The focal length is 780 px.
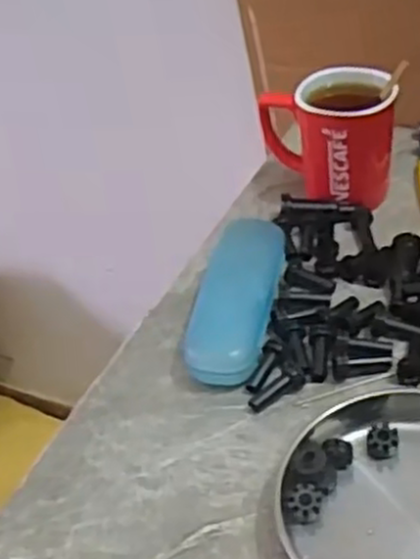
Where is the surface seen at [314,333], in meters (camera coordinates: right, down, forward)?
(0.070, 0.036, 0.513)

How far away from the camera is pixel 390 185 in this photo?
66.0cm

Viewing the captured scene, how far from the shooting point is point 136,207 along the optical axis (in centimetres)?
110.4

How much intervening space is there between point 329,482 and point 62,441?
17.0 centimetres

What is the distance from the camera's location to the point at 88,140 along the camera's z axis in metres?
1.07

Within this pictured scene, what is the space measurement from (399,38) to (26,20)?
20.00 inches

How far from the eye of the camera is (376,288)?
55.5 centimetres

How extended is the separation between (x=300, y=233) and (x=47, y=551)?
30.2cm

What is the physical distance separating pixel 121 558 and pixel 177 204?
72.4 cm

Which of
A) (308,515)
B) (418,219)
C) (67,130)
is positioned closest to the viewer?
(308,515)

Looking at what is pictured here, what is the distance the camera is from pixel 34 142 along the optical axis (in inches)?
42.58

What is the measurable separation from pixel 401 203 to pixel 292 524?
32.0cm

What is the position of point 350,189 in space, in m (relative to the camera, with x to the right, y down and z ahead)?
(0.111, -0.071, 0.617)

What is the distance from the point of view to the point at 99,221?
1.12 metres

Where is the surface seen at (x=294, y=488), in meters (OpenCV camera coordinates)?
(0.046, 0.114, 0.415)

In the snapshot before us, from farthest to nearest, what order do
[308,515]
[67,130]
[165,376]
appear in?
[67,130]
[165,376]
[308,515]

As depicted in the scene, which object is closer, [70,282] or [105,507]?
[105,507]

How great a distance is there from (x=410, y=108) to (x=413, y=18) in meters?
0.08

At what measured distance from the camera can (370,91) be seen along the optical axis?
614 mm

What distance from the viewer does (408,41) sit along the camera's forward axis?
0.69 metres

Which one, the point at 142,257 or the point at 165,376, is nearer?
the point at 165,376

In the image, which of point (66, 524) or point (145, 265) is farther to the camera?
point (145, 265)

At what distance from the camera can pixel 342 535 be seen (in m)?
0.41
